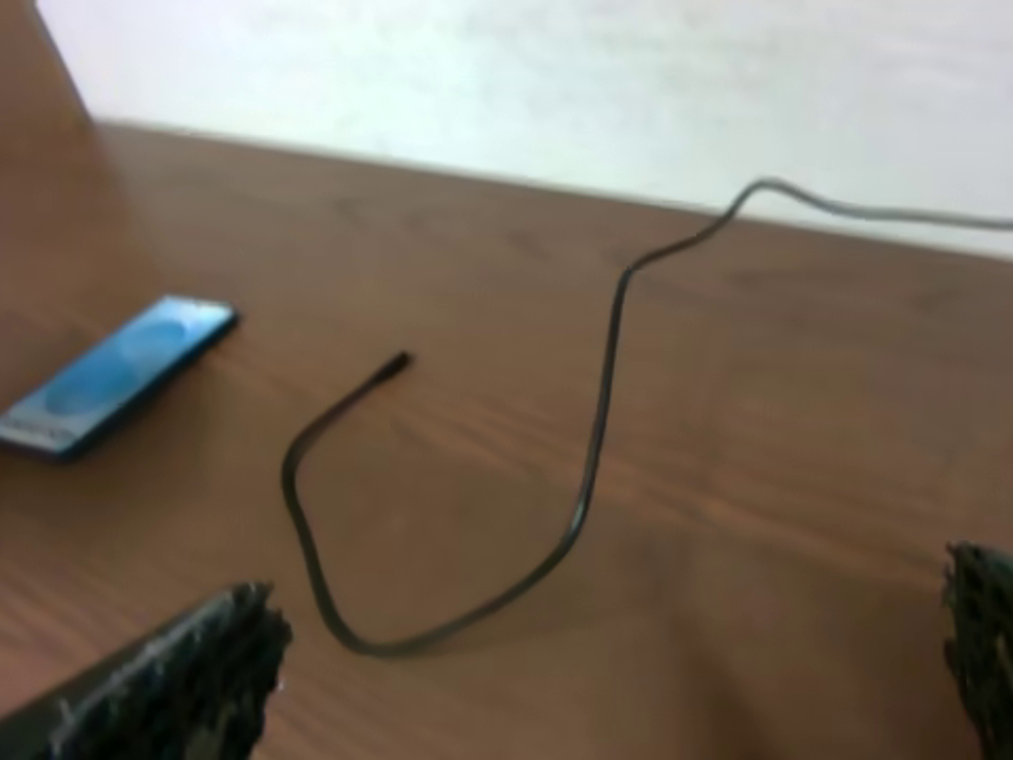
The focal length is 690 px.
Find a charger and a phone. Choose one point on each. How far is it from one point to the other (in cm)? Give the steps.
Charger: pixel (602, 404), depth: about 42.9 cm
Phone: pixel (117, 374), depth: about 45.9 cm
Gap across the image: about 32.8 cm
Depth gap = 45.9 - 42.9 = 3.0 cm
Distance = sqrt(gap across the image^2 + depth gap^2) = sqrt(32.8^2 + 3.0^2) = 32.9 cm
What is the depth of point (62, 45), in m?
0.857
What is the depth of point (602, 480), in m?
0.381
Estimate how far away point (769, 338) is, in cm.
47.4
